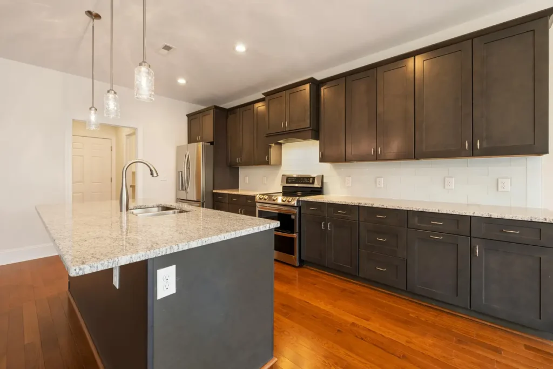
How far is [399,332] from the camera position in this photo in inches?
75.9

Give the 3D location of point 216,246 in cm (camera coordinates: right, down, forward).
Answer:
(-30, 30, 127)

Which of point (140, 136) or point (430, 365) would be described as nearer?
point (430, 365)

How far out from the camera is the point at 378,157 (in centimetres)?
285

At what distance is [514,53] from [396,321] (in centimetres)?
233

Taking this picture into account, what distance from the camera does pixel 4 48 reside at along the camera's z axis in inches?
119

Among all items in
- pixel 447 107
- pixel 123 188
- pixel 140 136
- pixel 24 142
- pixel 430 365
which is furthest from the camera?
pixel 140 136

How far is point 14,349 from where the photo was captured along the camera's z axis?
173 cm

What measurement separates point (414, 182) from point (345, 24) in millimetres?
1778

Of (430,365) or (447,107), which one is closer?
(430,365)

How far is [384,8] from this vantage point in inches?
89.6

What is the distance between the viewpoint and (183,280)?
3.76ft

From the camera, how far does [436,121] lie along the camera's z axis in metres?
2.43

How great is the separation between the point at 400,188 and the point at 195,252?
253cm

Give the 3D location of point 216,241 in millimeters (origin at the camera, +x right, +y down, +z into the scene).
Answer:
(-287, 273, 1237)

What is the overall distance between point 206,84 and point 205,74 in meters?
0.42

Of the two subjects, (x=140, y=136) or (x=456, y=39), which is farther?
(x=140, y=136)

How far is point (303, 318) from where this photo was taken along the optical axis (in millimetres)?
2115

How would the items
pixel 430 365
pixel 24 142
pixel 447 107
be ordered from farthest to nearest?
pixel 24 142 > pixel 447 107 > pixel 430 365

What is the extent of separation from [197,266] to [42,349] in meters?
1.50

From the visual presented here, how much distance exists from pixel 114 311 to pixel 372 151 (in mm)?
2660

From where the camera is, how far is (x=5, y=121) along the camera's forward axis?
3295 millimetres

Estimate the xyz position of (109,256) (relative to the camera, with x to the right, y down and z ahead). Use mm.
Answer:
(-583, 250, 905)
